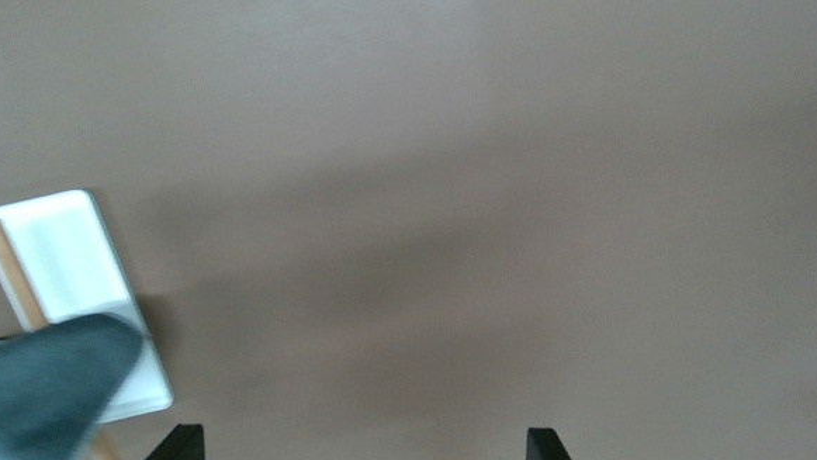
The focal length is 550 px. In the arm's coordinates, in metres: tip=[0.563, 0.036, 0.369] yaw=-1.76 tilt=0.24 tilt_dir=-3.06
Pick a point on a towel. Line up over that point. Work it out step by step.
Towel: at (41, 394)
Where the gripper would land: (365, 174)
Gap right in the picture ≈ -0.259 m
Gap up in the picture ≈ -0.137 m
Picture right, in the arm's axes = (cos(yaw), sin(yaw)) = (cos(-1.76), sin(-1.76)) = (-0.188, -0.982)
Picture up, in the arm's axes = (-sin(yaw), cos(yaw)) = (0.982, -0.188)
Move = gap right · picture right + gap up · picture up = -0.259 · (-0.188, -0.982) + (-0.137) · (0.982, -0.188) = (-0.086, 0.280) m
New position = tip + move = (0.563, 0.036) + (-0.086, 0.280) = (0.477, 0.316) m
Length of the move = √((-0.086)² + 0.280²) = 0.293 m
Already lined up (within 0.02 m)? 0.293 ≥ 0.02, so no
